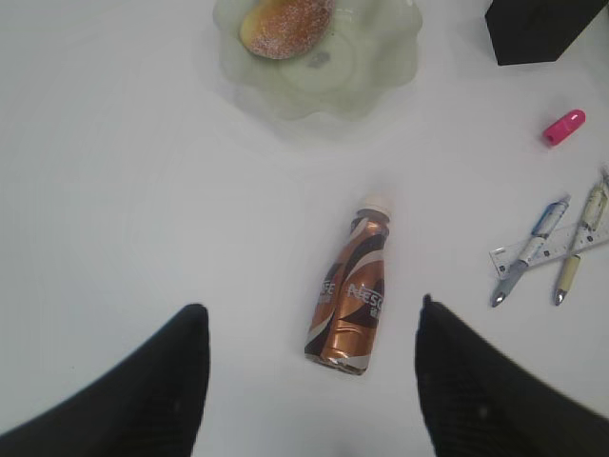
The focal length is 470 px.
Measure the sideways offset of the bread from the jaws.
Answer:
Left by 0.029 m.
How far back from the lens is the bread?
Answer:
About 0.485 m.
